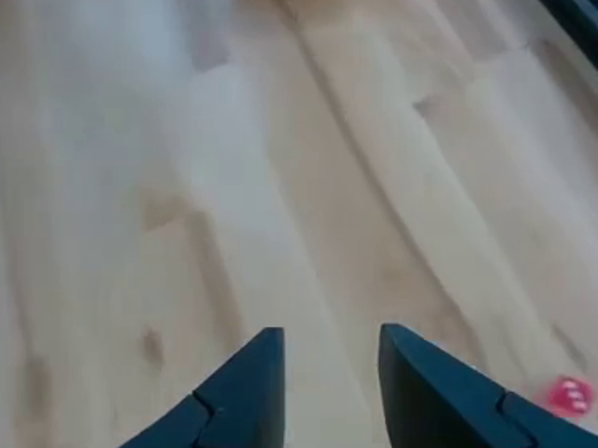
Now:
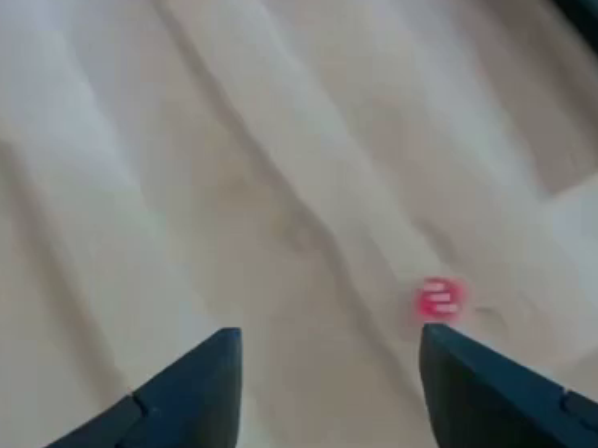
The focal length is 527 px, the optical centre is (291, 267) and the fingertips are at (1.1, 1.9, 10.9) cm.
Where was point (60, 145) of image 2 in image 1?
[245, 220]
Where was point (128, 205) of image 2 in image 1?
[300, 278]
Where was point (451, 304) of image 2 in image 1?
[581, 402]
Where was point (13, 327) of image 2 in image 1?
[186, 364]
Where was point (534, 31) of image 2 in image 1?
out of view
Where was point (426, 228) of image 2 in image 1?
[560, 334]
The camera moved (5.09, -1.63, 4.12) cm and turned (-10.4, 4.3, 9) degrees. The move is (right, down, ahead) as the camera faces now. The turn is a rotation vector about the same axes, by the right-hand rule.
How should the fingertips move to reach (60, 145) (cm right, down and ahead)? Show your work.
In image 1: (245, 220)
Lens distortion: small
Without the rotation = (245, 220) rotated by (10.4, -4.3, -9) degrees = (188, 132)
Parallax in x = 188 - 60 = 128 px
Pixels from centre = 188 - 291 = -103 px
Depth = (focal length × move right - pixels from centre × move ahead) / parallax = (527 × 5.09 - (-103) × 4.12) / 128 = (2682.43 - (-424.36)) / 128 = 3106.79 / 128 = 24.3 cm
Right of the camera = (x - centre x) × depth / focal length = (60 - 291) × 24.3 / 527 = -10.7 cm
Down from the camera = (y - centre y) × depth / focal length = (145 - 267) × 24.3 / 527 = -5.6 cm
From the fingertips = (right, down, depth) - fingertips = (-10.7, -5.6, 24.3) - (1.1, 1.9, 10.9) = (-11.8, -7.5, 13.4) cm
Between the fingers? no
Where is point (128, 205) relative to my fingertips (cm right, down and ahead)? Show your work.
In image 1: (300, 278)
Lens distortion: small
Without the rotation = (300, 278) rotated by (10.4, -4.3, -9) degrees = (254, 183)
Parallax in x = 254 - 128 = 126 px
Pixels from centre = 254 - 291 = -37 px
Depth = (focal length × move right - pixels from centre × move ahead) / parallax = (527 × 5.09 - (-37) × 4.12) / 126 = (2682.43 - (-152.44)) / 126 = 2834.87 / 126 = 22.5 cm
Right of the camera = (x - centre x) × depth / focal length = (128 - 291) × 22.5 / 527 = -7.0 cm
Down from the camera = (y - centre y) × depth / focal length = (205 - 267) × 22.5 / 527 = -2.6 cm
From the fingertips = (right, down, depth) - fingertips = (-7.0, -2.6, 22.5) - (1.1, 1.9, 10.9) = (-8.1, -4.5, 11.6) cm
Between the fingers? no
